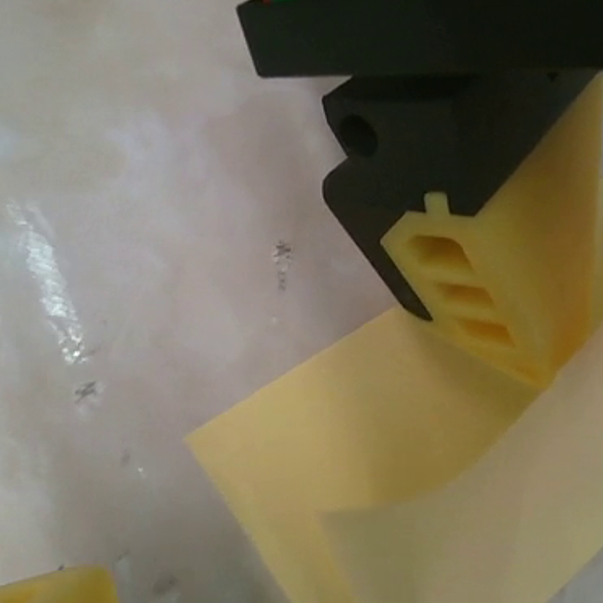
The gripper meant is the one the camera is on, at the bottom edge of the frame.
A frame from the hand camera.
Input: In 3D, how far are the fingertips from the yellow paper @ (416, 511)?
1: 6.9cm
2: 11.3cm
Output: 1
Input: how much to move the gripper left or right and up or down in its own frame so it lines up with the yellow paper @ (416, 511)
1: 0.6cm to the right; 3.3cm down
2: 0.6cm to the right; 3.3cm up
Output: 1
